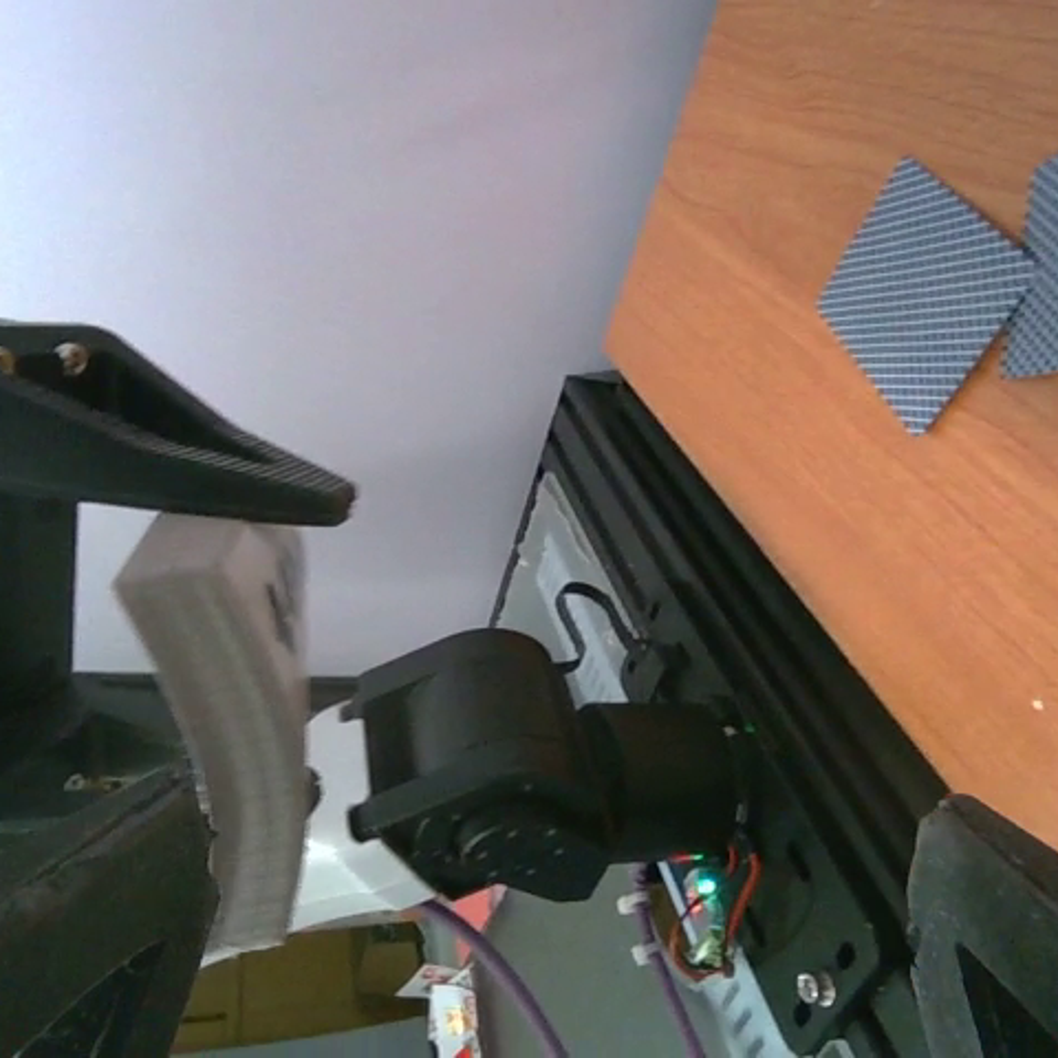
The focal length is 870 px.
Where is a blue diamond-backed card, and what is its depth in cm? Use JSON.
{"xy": [926, 281], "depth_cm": 28.3}
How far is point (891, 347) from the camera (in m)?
0.296
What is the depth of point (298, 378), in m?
0.541
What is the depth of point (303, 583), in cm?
16.9
